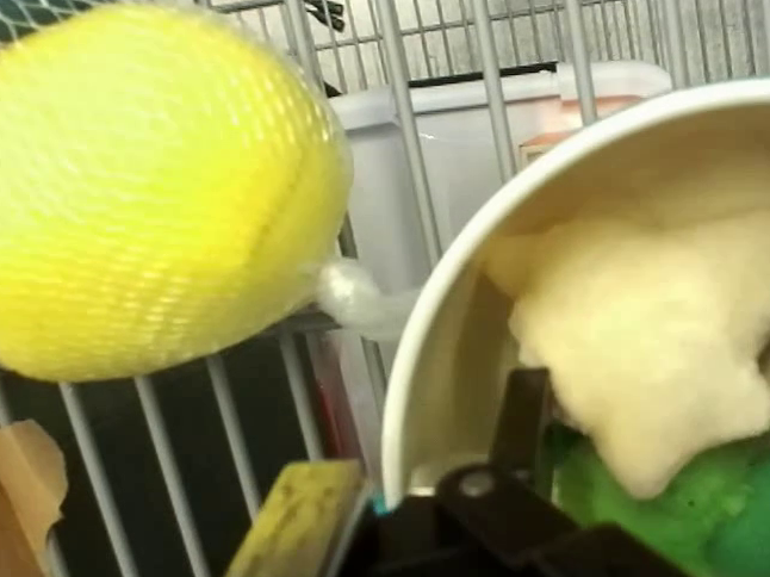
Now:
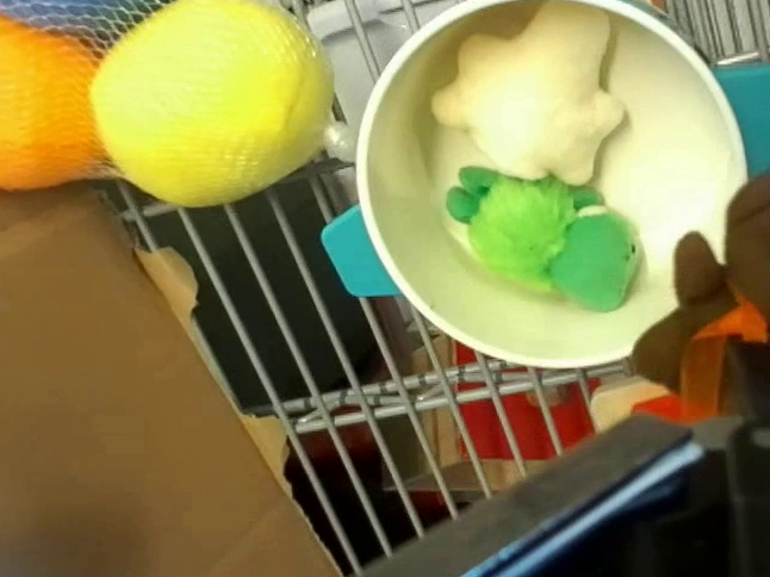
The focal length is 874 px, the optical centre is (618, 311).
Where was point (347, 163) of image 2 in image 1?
[351, 331]
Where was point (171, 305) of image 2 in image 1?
[16, 513]
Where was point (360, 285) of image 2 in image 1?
hidden
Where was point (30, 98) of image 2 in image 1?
out of view
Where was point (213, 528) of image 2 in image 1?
out of view
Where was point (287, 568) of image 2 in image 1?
out of view
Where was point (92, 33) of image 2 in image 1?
out of view
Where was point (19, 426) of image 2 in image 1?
out of view
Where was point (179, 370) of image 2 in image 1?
out of view
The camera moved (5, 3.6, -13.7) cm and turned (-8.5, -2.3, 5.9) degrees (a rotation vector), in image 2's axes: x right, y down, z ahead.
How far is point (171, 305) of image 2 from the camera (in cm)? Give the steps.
Match in image 1: (16, 513)
Lens distortion: small
Without the rotation = (16, 513) rotated by (8.5, 2.3, -5.9) degrees = (98, 432)
Parallax in y = 432 - 305 = 127 px
Pixels from centre = 432 - 311 = 121 px
Depth = (focal length * move down - pixels from centre * move ahead) / parallax = (874 * 3.6 - 121 * (-13.7)) / 127 = (3146.4 - (-1657.7)) / 127 = 4804.1 / 127 = 37.8 cm
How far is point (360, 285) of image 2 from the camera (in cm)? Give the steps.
Match in image 1: hidden, so can't triangulate
Estimated depth ≈ 30.3 cm
